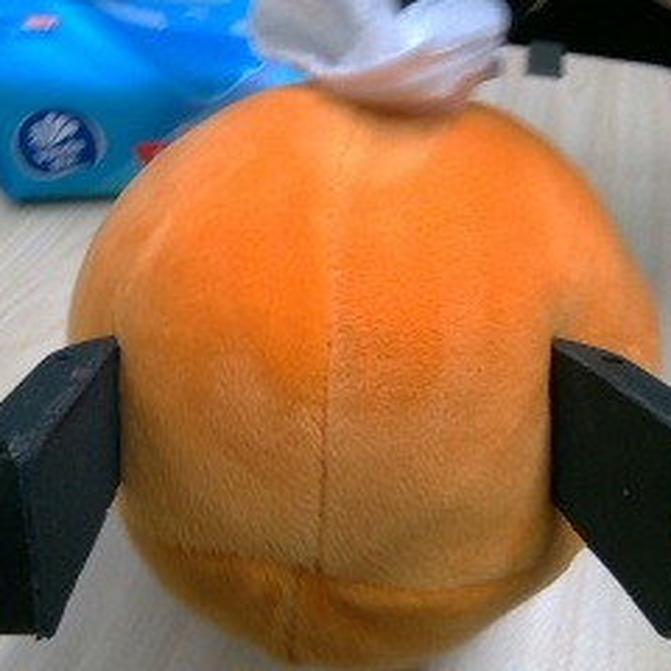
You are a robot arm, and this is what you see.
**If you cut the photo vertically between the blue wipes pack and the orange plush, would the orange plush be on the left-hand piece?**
no

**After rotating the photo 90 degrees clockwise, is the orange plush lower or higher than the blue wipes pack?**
lower

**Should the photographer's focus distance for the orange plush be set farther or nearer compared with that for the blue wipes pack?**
nearer

